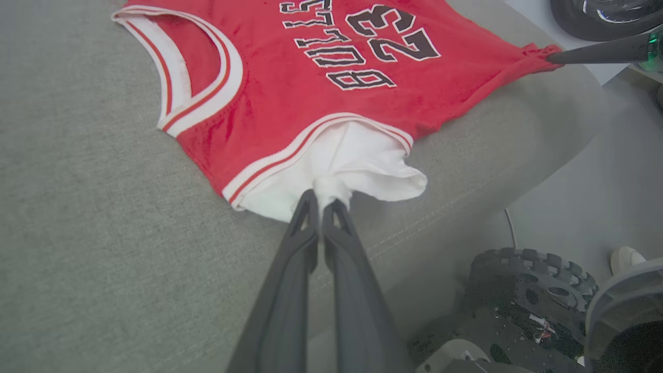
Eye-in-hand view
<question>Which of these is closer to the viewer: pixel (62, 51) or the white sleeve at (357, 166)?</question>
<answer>the white sleeve at (357, 166)</answer>
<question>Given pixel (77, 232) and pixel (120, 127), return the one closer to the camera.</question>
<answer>pixel (77, 232)</answer>
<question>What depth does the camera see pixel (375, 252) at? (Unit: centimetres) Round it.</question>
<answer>20 cm</answer>
